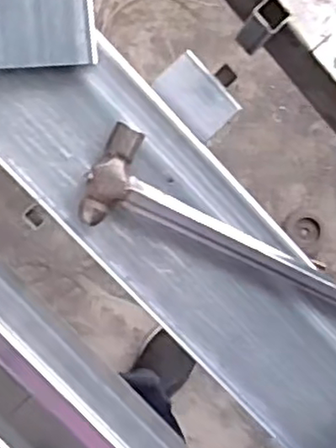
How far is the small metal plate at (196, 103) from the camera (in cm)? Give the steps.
Edge pixels: (167, 67), (223, 127)
Real size ≈ 7.9 cm
Size in the image = sqrt((223 - 167)^2 + (127 - 67)^2) = 82 px
Focal length ≈ 670 px
Depth = focal length * real size / size in the image = 670 * 7.9 / 82 = 64.5 cm
